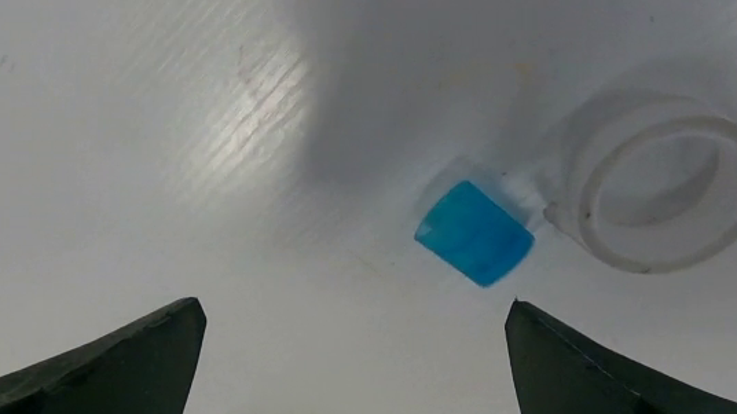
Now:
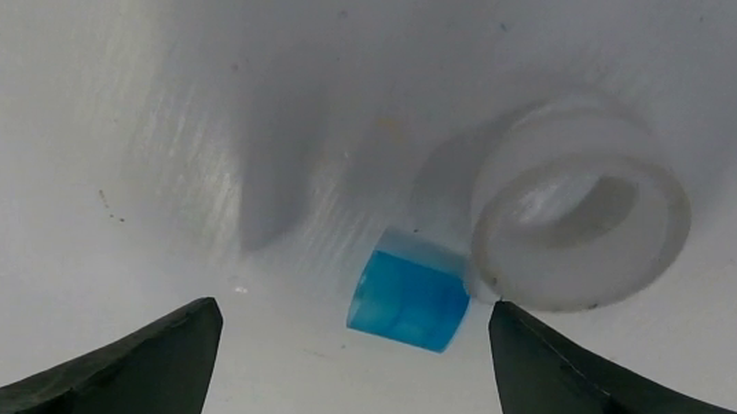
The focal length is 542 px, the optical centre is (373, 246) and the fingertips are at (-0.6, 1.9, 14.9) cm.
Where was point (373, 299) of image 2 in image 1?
[446, 223]
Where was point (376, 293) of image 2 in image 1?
[449, 219]
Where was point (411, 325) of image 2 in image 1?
[469, 256]
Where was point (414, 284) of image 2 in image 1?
[485, 220]
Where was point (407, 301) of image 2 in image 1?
[479, 231]
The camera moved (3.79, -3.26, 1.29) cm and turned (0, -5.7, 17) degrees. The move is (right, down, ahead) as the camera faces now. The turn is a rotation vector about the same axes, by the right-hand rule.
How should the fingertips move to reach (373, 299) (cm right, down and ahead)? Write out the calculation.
In image 1: (446, 223)
Lens distortion: small
With the camera's turn undone = (446, 223) rotated by (0, 5.7, -17) degrees = (491, 194)
Shift in x = 491 - 373 = 118 px
Pixels from centre = 491 - 373 = 118 px
Depth = (focal length * move right - pixels from centre * move ahead) / shift = (542 * 3.79 - 118 * 1.29) / 118 = (2054.18 - 152.22) / 118 = 1901.96 / 118 = 16.1 cm
Right of the camera = (x - centre x) * depth / focal length = (373 - 373) * 16.1 / 542 = 0.0 cm
Down from the camera = (y - centre y) * depth / focal length = (299 - 246) * 16.1 / 542 = 1.6 cm
From the fingertips = (right, down, depth) - fingertips = (0.0, 1.6, 16.1) - (-0.6, 1.9, 14.9) = (0.6, -0.3, 1.2) cm
Between the fingers? maybe
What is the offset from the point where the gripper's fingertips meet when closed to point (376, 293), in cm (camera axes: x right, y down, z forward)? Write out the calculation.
In image 1: (449, 219)
Lens distortion: small
With the camera's turn undone = (449, 219) rotated by (0, 5.7, -17) degrees = (493, 189)
Shift in x = 493 - 376 = 117 px
Pixels from centre = 493 - 373 = 120 px
Depth = (focal length * move right - pixels from centre * move ahead) / shift = (542 * 3.79 - 120 * 1.29) / 117 = (2054.18 - 154.8) / 117 = 1899.38 / 117 = 16.2 cm
Right of the camera = (x - centre x) * depth / focal length = (376 - 373) * 16.2 / 542 = 0.1 cm
Down from the camera = (y - centre y) * depth / focal length = (293 - 246) * 16.2 / 542 = 1.4 cm
From the fingertips = (right, down, depth) - fingertips = (0.1, 1.4, 16.2) - (-0.6, 1.9, 14.9) = (0.7, -0.5, 1.3) cm
Between the fingers? maybe
